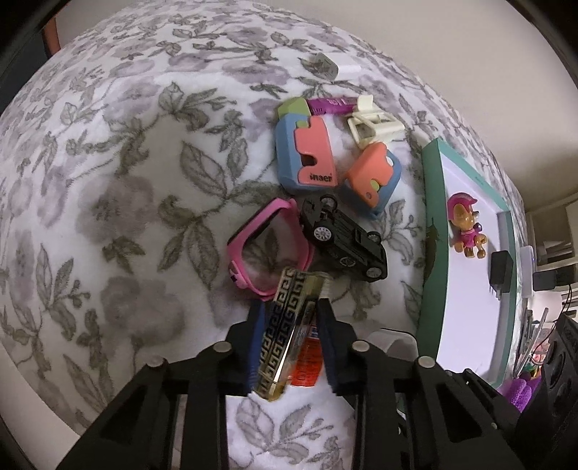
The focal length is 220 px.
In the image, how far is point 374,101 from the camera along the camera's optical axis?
8.54 inches

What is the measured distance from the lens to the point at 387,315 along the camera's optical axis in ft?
0.53

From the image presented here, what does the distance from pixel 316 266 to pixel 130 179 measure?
0.15 m

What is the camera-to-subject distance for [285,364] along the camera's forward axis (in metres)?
0.11

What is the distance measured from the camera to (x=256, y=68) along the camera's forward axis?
18.2 centimetres

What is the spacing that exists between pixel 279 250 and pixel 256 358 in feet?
0.27

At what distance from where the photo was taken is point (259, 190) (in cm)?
15.5

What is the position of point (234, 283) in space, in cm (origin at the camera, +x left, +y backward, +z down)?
(3.4, -13.8, 2.2)

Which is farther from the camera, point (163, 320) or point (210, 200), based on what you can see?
point (210, 200)

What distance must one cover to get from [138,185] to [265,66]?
187mm

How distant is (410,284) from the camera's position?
17.4 centimetres

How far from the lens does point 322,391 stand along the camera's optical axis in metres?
0.14

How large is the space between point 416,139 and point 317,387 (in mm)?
290

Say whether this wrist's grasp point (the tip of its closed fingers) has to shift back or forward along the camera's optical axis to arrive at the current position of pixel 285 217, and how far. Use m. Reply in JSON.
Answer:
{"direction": "forward", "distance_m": 0.022}

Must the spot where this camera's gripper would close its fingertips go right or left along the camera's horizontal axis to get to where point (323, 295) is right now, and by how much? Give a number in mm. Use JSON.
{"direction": "right", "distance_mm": 20}

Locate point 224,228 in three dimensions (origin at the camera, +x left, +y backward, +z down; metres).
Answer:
(0.042, -0.143, -0.013)

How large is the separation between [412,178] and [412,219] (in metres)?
0.05

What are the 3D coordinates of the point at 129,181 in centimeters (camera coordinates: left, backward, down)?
(11.9, -13.0, -5.0)

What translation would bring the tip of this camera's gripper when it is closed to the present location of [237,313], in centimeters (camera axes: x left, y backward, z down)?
(3.2, -0.4, 0.7)

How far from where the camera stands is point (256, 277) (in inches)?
5.62

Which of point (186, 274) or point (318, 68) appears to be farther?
point (318, 68)

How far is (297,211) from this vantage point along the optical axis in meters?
0.14

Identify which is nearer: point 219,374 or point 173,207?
point 219,374

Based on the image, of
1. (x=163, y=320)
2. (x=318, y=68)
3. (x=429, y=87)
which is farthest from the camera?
(x=429, y=87)

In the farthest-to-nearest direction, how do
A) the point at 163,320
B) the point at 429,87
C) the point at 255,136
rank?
1. the point at 429,87
2. the point at 255,136
3. the point at 163,320

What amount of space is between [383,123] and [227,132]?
5.48 inches

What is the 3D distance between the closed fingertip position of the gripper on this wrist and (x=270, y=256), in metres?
0.04
